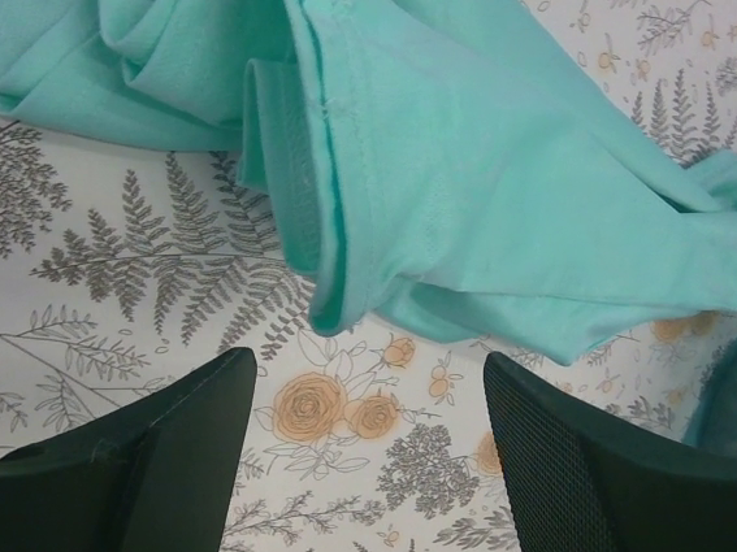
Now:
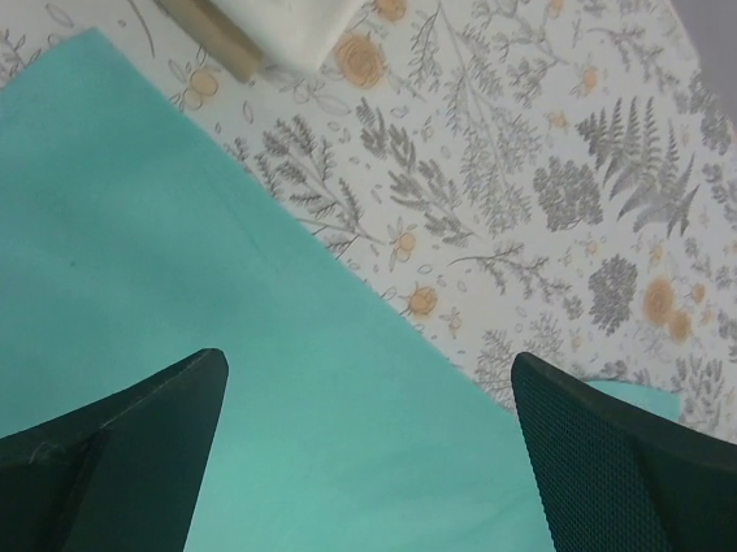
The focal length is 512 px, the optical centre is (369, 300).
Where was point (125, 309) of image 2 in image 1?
out of view
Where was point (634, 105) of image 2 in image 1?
out of view
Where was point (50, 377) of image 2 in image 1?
out of view
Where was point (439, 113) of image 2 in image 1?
out of view
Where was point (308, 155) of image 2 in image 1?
out of view
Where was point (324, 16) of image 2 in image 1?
out of view
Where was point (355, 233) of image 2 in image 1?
out of view
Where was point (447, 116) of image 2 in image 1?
out of view
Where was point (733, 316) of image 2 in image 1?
out of view
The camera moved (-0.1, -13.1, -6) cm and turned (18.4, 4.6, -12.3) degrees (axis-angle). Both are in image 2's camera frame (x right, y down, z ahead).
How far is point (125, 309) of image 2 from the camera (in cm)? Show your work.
Match in image 1: out of view, so can't triangulate
Estimated depth ≈ 23.9 cm
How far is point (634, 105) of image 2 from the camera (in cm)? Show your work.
Match in image 1: out of view, so can't triangulate
Estimated depth ≈ 38.9 cm
